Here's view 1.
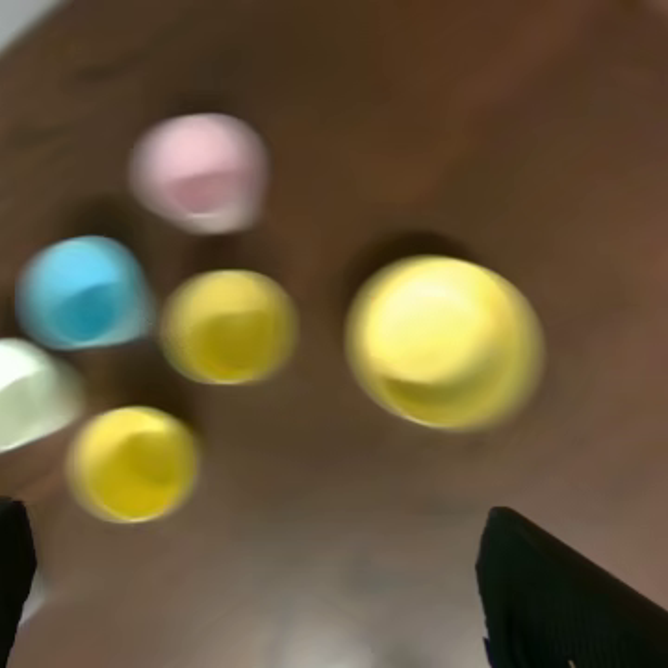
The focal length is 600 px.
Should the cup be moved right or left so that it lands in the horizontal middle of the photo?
right

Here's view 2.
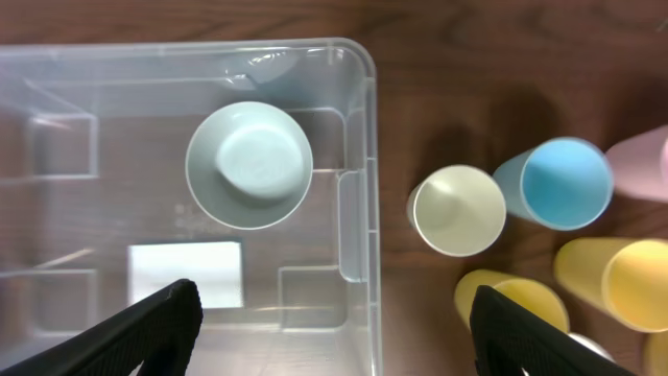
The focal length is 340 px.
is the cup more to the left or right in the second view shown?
right

